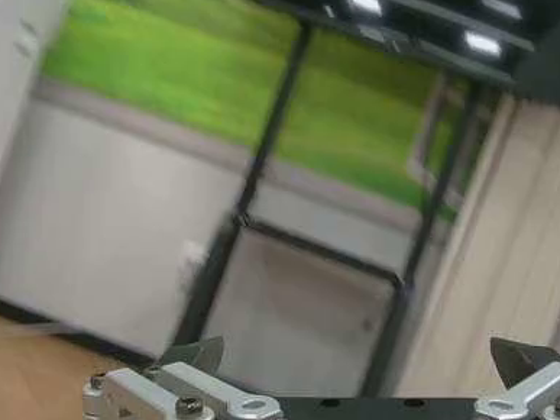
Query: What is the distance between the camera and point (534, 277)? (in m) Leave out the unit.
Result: 1.56
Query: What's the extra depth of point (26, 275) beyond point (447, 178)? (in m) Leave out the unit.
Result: 0.30
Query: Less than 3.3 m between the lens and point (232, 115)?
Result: Yes.
